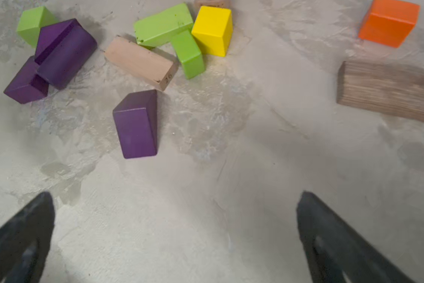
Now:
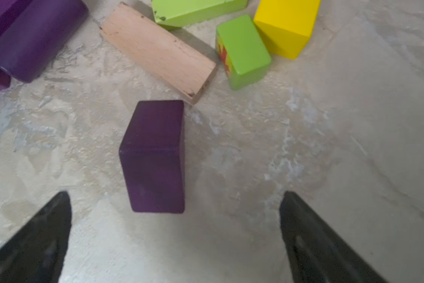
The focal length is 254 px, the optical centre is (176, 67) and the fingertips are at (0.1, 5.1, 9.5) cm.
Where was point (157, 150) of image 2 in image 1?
[136, 110]
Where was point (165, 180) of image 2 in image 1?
[142, 130]
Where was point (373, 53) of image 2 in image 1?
[274, 47]
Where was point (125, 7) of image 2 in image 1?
[119, 37]
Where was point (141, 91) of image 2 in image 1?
[130, 88]
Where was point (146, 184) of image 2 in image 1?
[131, 136]
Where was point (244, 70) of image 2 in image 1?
[185, 60]
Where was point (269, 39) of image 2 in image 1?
[202, 43]
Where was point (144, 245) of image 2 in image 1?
[131, 178]
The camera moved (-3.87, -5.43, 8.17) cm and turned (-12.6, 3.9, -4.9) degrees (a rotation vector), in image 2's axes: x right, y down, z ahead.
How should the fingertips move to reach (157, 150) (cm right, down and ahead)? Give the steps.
Match in image 1: (136, 110)
Lens distortion: small
Without the rotation = (136, 110) rotated by (12.6, -3.9, 4.9) degrees = (117, 50)
Disparity in y = 50 − 150 = -100 px
Pixels from centre = 50 − 67 = -17 px
Depth = (focal length × move down − pixels from centre × move ahead) / disparity = (254 × (-5.43) − (-17) × 8.17) / (-100) = (-1379.22 − (-138.89)) / (-100) = -1240.33 / (-100) = 12.4 cm
Right of the camera ≈ -0.9 cm
Down from the camera ≈ 3.8 cm
Offset = (right, down, depth) − fingertips = (-0.9, 3.8, 12.4) − (0.1, 5.1, 9.5) = (-1.0, -1.3, 2.9) cm
Would the fingertips close on that exact spot? no
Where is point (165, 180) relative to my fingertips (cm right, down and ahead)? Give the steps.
Match in image 1: (142, 130)
Lens distortion: small
Without the rotation = (142, 130) rotated by (12.6, -3.9, 4.9) degrees = (123, 70)
Disparity in y = 70 − 180 = -110 px
Pixels from centre = 70 − 67 = 3 px
Depth = (focal length × move down − pixels from centre × move ahead) / disparity = (254 × (-5.43) − 3 × 8.17) / (-110) = (-1379.22 − 24.51) / (-110) = -1403.73 / (-110) = 12.8 cm
Right of the camera ≈ -0.5 cm
Down from the camera ≈ 5.3 cm
Offset = (right, down, depth) − fingertips = (-0.5, 5.3, 12.8) − (0.1, 5.1, 9.5) = (-0.6, 0.2, 3.3) cm
Would the fingertips close on that exact spot? no
